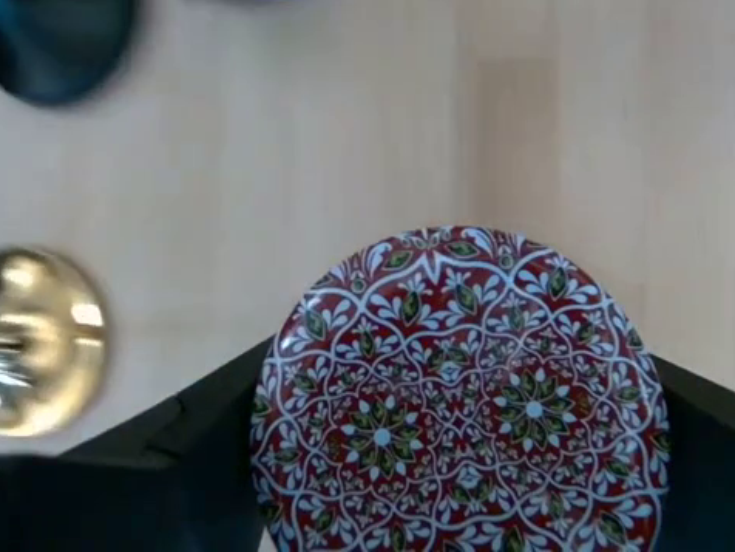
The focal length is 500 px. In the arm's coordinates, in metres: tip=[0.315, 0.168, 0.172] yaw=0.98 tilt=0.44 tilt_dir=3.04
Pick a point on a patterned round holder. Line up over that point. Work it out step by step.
Patterned round holder: pixel (467, 388)
Spot straight below the gripper: (449, 356)
Offset right in the picture ≈ 0.007 m
Offset up in the picture ≈ 0.000 m
Picture right, in the arm's axes = (cos(yaw), sin(yaw)) = (cos(0.98), sin(0.98)) = (0.557, 0.830)
Picture up, in the arm's axes = (-sin(yaw), cos(yaw)) = (-0.830, 0.557)
Move = offset right · picture right + offset up · picture up = 0.007 · (0.557, 0.830) + 0.000 · (-0.830, 0.557) = (0.004, 0.006) m
Target = tip + move = (0.315, 0.168) + (0.004, 0.006) = (0.319, 0.174) m
Distance to move = √(0.004² + 0.006²) = 0.007 m
Lined up already (within 0.02 m)? 0.007 < 0.02, so yes
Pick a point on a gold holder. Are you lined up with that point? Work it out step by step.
Gold holder: pixel (23, 330)
Spot straight below the gripper: (449, 356)
Offset right in the picture ≈ -0.146 m
Offset up in the picture ≈ -0.001 m
Picture right, in the arm's axes = (cos(yaw), sin(yaw)) = (cos(0.98), sin(0.98)) = (0.557, 0.830)
Picture up, in the arm's axes = (-sin(yaw), cos(yaw)) = (-0.830, 0.557)
Move = offset right · picture right + offset up · picture up = -0.146 · (0.557, 0.830) + (-0.001) · (-0.830, 0.557) = (-0.080, -0.122) m
Target = tip + move = (0.315, 0.168) + (-0.080, -0.122) = (0.235, 0.046) m
Distance to move = √((-0.080)² + (-0.122)²) = 0.146 m
Lined up (within 0.02 m)? 0.146 ≥ 0.02, so no
